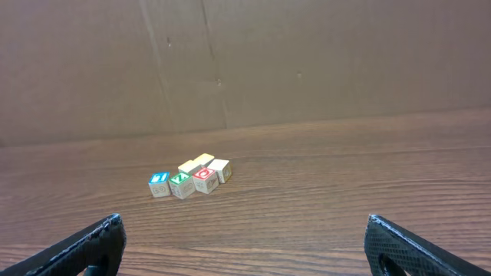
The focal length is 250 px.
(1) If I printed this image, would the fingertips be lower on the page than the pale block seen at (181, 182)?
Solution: Yes.
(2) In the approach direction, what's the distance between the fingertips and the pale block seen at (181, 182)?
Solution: Still 266 millimeters.
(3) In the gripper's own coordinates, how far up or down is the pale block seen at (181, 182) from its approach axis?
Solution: Go 165 millimeters down.
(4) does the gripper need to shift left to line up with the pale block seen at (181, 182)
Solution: Yes.
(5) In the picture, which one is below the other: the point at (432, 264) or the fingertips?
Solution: The point at (432, 264) appears below the fingertips in the picture.
